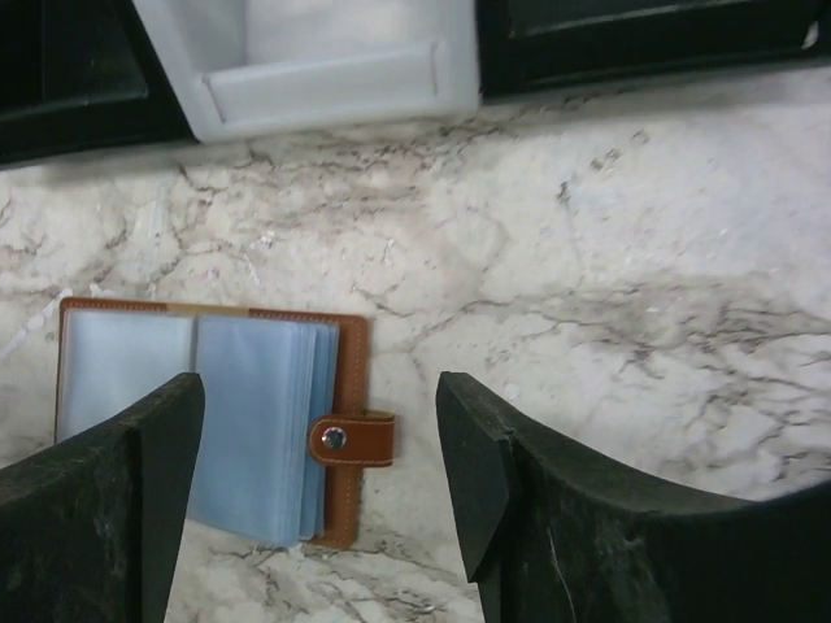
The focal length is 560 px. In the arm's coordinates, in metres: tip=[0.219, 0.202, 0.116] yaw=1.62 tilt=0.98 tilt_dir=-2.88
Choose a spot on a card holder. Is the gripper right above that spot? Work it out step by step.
Card holder: pixel (114, 362)
Going straight down, the gripper lands at: (399, 372)
Offset right in the image ≈ -0.147 m
Offset up in the image ≈ 0.005 m
Image right, in the arm's axes = (cos(yaw), sin(yaw)) = (cos(1.62), sin(1.62)) = (-0.049, 0.999)
Image up, in the arm's axes = (-sin(yaw), cos(yaw)) = (-0.999, -0.049)
Move = offset right * image right + offset up * image up = -0.147 * (-0.049, 0.999) + 0.005 * (-0.999, -0.049) = (0.002, -0.147) m
Goal = tip + move = (0.219, 0.202) + (0.002, -0.147) = (0.221, 0.055) m
Length of the move = sqrt(0.002^2 + (-0.147)^2) = 0.147 m
Lined up (within 0.02 m)? 0.147 >= 0.02, so no
